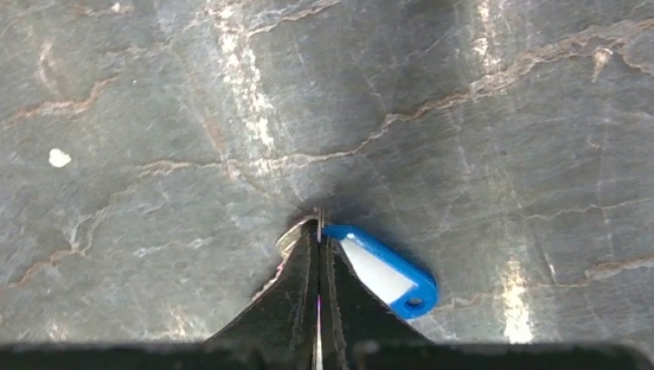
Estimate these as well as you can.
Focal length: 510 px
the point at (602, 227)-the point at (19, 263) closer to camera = point at (602, 227)
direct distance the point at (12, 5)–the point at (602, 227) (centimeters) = 18
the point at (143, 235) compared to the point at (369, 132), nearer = point at (369, 132)
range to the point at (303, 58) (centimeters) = 13
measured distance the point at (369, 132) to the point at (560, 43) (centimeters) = 5
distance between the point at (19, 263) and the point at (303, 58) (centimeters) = 13
